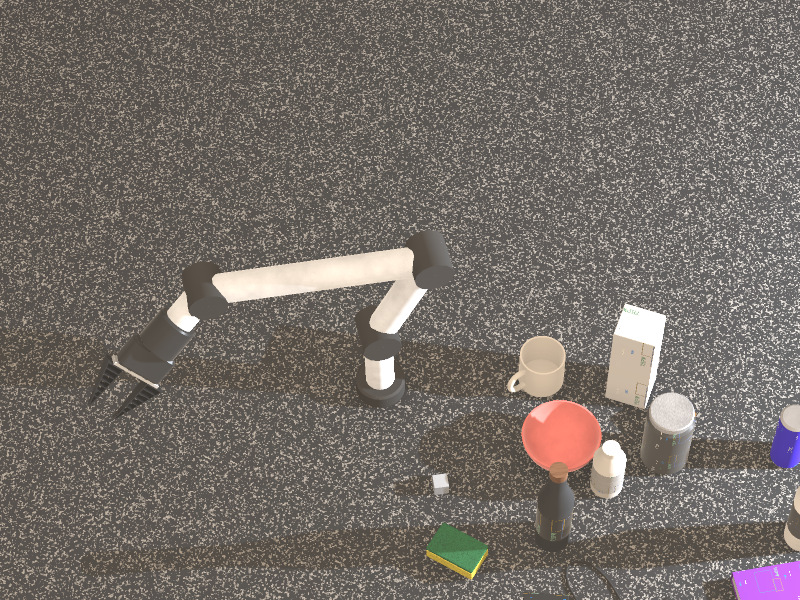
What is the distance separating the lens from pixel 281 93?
3.94 m

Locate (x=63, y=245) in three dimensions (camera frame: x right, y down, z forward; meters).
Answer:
(-0.630, -0.102, 3.744)

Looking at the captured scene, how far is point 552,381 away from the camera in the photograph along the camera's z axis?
350.4 centimetres

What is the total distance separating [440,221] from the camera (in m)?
3.76

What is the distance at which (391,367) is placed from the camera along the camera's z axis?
3.48 metres

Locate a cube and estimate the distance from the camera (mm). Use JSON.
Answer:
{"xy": [440, 484], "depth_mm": 3418}

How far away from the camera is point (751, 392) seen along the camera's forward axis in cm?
354.0

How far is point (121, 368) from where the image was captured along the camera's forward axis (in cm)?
335.9

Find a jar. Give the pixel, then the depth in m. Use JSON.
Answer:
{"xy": [668, 433], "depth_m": 3.334}

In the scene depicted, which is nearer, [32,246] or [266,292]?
[266,292]

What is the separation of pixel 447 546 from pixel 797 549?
589 mm

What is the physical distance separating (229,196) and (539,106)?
2.079 ft

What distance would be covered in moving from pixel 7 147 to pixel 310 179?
59.6 centimetres

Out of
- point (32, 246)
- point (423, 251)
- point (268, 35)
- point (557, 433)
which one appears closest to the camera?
point (423, 251)

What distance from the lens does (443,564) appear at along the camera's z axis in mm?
3358

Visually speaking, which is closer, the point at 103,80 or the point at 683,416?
the point at 683,416

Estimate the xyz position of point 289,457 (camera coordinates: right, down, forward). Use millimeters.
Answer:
(-192, 274, 3482)

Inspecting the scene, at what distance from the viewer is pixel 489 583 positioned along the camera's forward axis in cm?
334.1

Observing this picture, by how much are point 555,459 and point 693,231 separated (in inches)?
22.09
